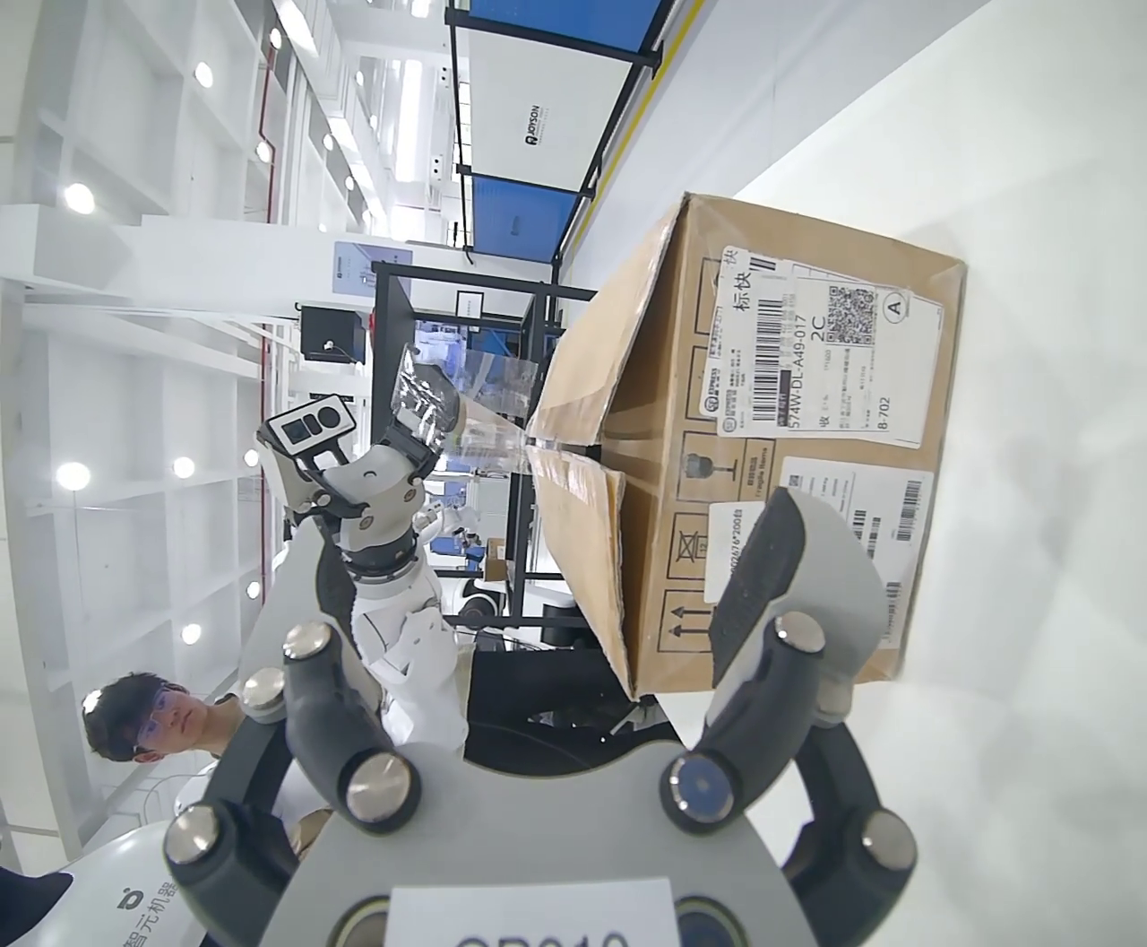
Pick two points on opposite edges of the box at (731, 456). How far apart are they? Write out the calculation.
Physical span ~ 23.5 cm
Edge pixels: (691, 690), (774, 210)
Apparent span = sqrt((774 - 691)**2 + (690 - 210)**2) = 487 px
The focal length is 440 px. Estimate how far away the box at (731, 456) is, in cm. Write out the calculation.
Depth = focal length * physical span / apparent span = 440 * 23.5 / 487 = 21.2 cm
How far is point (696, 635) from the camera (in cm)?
21.4
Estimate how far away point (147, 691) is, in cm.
94.3
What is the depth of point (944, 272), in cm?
21.2
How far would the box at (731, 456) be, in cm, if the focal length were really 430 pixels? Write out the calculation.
Depth = focal length * physical span / apparent span = 430 * 23.5 / 487 = 20.7 cm
